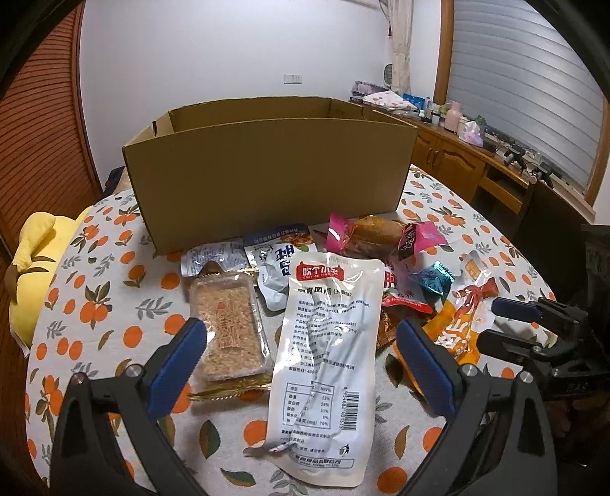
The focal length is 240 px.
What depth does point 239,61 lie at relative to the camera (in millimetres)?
1392

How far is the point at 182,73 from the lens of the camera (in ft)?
4.176

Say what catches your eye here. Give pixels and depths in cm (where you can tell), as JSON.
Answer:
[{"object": "long white pouch", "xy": [324, 359], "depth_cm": 12.7}, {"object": "yellow cushion", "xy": [34, 267]}, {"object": "pink wrapper", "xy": [366, 233], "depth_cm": 19.7}, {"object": "counter", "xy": [114, 290], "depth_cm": 17.6}, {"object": "blue foil sweet", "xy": [435, 281], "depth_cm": 19.0}, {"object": "open cardboard box", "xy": [267, 172], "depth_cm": 20.0}]

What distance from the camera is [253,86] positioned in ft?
5.236

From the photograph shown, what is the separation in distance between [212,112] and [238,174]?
0.234 metres

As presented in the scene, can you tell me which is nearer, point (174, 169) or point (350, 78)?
point (174, 169)

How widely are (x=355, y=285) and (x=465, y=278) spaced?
0.130m

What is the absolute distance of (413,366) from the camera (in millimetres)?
86

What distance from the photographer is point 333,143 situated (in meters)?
0.202

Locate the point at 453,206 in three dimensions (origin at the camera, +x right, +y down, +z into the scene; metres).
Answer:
(0.259, -0.080, 0.339)

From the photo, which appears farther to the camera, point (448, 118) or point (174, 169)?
point (448, 118)

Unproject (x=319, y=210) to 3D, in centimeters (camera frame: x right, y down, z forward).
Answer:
(1.8, -4.8, 25.6)

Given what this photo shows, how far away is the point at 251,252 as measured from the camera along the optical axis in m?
0.213

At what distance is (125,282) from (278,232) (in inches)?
6.66

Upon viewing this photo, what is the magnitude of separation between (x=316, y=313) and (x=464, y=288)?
0.152 m

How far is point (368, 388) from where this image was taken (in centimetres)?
12.4

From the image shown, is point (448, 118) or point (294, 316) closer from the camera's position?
point (294, 316)

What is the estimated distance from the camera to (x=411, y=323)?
0.322 ft
